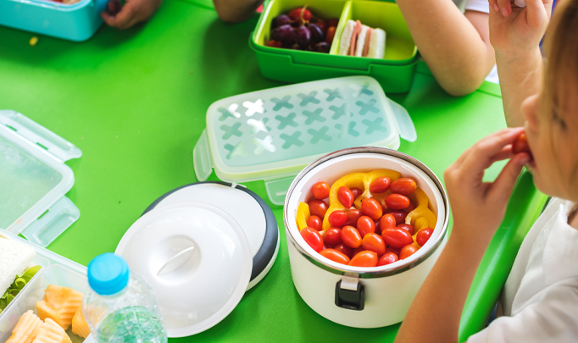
Prompt: Which object, the teal lid with cross pattern seen at <295, 129> or the blue bottle cap seen at <108, 273>, has more distance to the camera?
Response: The teal lid with cross pattern.

Prompt: What's the distance from my viewpoint to the white round lid seen at <190, 262> (inches)? A rough figure will do.
Response: It's 22 inches away.

Prompt: What depth would a depth sensor at the camera report for the surface at <142, 95> (inches)? A rough figure will do.
Response: Estimated at 30 inches.

